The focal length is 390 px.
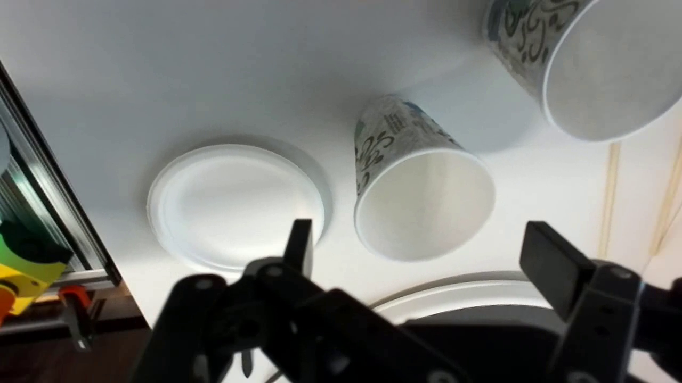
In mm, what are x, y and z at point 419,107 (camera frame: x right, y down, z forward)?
(57, -66, 299)

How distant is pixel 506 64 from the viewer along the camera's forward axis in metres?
0.245

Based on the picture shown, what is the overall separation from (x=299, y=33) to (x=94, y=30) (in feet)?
0.445

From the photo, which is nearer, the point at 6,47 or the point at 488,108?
the point at 6,47

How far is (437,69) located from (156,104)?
0.713 ft

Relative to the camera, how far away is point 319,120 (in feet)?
1.051

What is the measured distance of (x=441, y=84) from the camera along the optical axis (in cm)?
31.6

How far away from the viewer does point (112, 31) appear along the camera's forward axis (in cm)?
26.2

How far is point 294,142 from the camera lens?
329 millimetres

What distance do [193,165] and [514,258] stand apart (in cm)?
35.8

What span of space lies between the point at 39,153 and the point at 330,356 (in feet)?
1.463

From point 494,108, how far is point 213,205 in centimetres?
26.1

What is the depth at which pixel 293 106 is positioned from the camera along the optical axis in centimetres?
31.0

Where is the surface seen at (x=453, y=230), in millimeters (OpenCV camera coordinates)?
(72, 25, 261)

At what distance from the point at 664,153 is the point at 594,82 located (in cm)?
23.2

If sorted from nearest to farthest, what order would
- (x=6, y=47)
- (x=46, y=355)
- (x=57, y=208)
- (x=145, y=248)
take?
(x=6, y=47)
(x=145, y=248)
(x=57, y=208)
(x=46, y=355)

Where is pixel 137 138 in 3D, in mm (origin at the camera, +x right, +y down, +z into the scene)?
(-164, -43, 309)

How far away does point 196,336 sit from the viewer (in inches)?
3.45

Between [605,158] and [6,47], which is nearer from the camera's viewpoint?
[6,47]

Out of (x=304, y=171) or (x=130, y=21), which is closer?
(x=130, y=21)

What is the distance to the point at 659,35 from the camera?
210mm

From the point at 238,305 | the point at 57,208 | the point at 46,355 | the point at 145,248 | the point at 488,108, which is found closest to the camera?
the point at 238,305

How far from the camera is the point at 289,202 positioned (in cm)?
36.1
